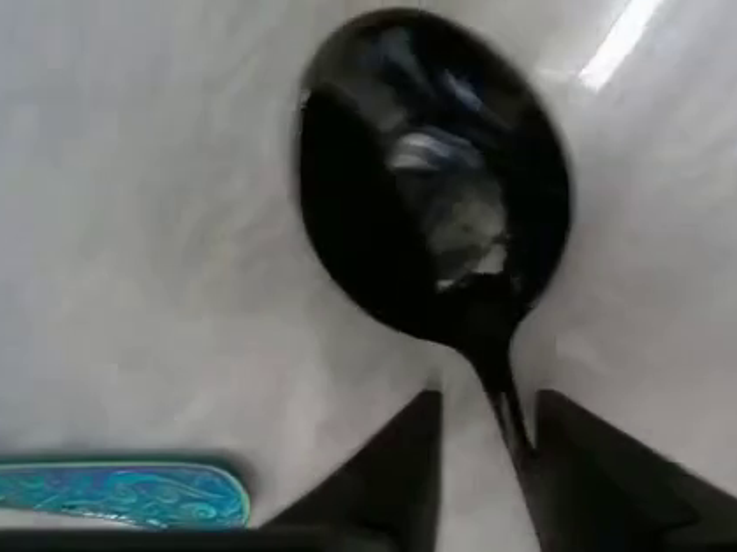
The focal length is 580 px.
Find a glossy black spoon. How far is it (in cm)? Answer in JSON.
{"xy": [437, 197], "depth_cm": 8.3}
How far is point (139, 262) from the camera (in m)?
0.09
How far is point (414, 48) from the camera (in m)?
0.08
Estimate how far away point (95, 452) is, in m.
0.10
